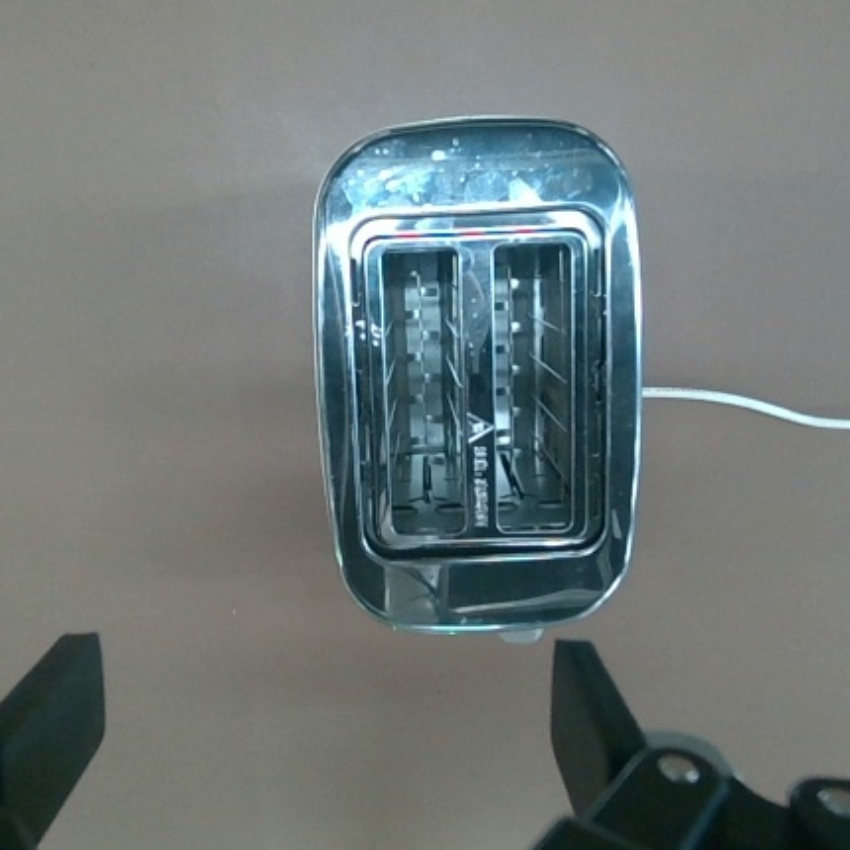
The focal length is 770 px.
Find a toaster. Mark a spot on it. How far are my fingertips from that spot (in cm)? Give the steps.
Where the fingertips would meet: pixel (336, 657), depth ≈ 16.4 cm
Toaster: pixel (475, 398), depth ≈ 36.8 cm
Forward = object depth - fingertip depth = 36.8 - 16.4 = 20.4 cm
Right of the fingertips ≈ 5.3 cm
Down from the fingertips ≈ -5.0 cm
Distance = √(forward² + right² + down²) = √(20.4² + 5.3² + (-5.0)²) = 21.7 cm
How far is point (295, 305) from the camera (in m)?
0.542
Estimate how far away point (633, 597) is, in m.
0.568
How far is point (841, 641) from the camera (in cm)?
56.7
